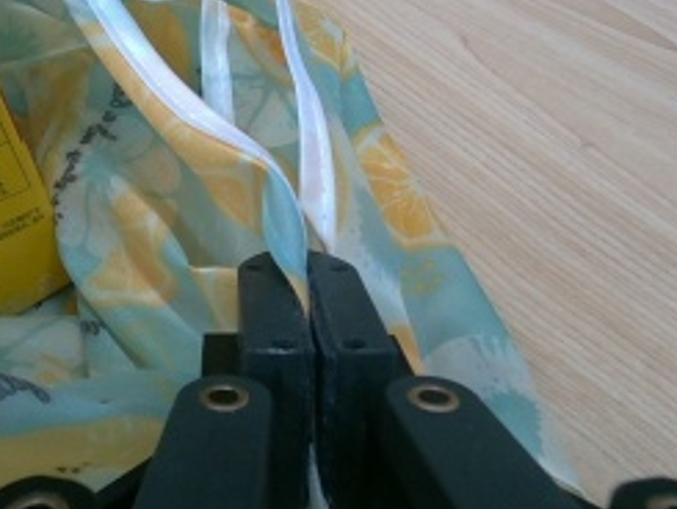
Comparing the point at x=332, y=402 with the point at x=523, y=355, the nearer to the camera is the point at x=332, y=402.
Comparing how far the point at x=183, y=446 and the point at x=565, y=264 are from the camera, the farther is the point at x=565, y=264.
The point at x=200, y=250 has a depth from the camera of 5 inches.
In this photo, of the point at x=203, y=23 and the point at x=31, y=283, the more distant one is the point at x=203, y=23.
